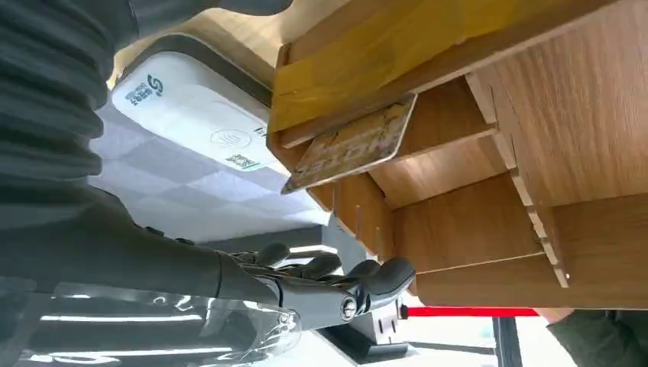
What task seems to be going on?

Handling a card at a wooden organizer

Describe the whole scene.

A dark robotic hand with a ribbed sleeve reaches in from the left near a wooden organizer with several compartments. A patterned card sticks out of the organizer, and a white device with a contactless symbol lies nearby. Part of a person in dark clothing shows at the lower right.

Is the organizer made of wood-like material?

Yes, it has a brown wood-grain look.

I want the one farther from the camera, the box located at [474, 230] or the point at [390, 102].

box located at [474, 230]

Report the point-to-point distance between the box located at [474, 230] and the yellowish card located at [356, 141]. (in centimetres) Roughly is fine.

12

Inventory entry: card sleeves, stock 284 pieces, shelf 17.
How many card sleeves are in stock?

There are 284 pieces in stock.

